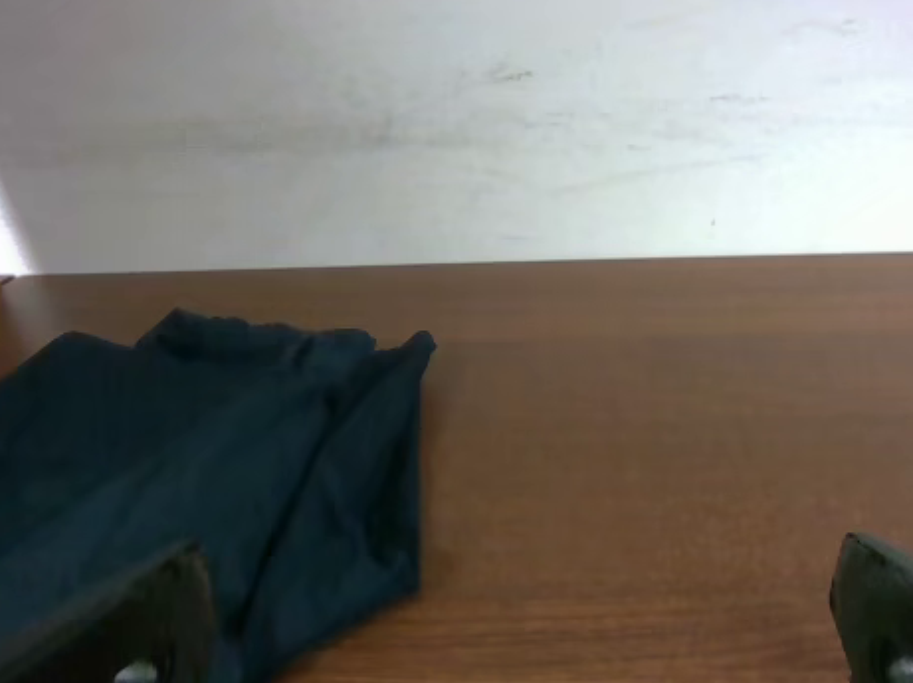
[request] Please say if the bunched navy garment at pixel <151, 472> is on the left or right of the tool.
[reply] left
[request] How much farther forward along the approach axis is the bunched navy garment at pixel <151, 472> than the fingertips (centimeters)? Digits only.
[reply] 17.0
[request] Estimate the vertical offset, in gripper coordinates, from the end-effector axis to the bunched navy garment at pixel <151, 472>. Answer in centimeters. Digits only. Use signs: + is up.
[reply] -11.3
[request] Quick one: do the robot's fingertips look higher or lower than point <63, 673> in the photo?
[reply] higher
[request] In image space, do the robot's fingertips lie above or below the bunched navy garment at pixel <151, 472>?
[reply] below
